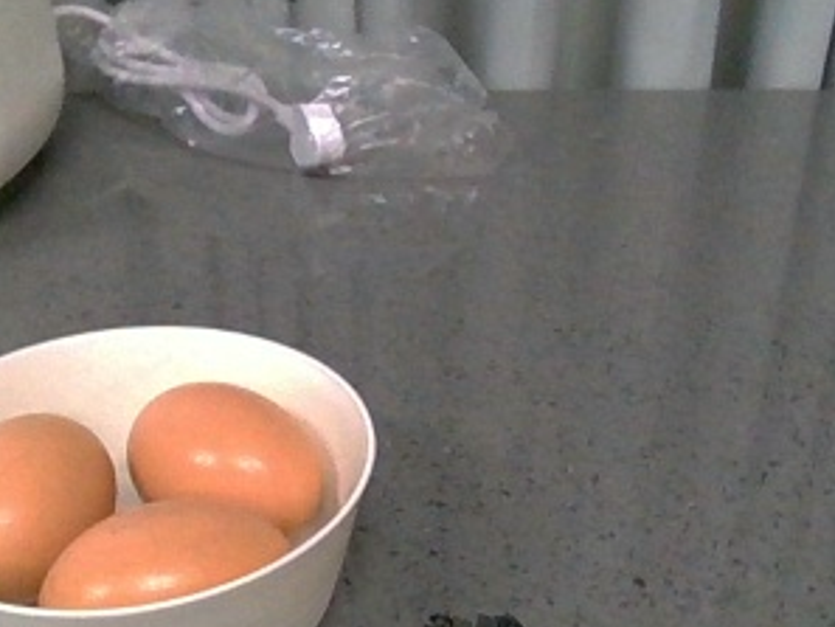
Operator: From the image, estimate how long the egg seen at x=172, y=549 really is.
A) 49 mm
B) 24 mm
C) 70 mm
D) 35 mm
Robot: A
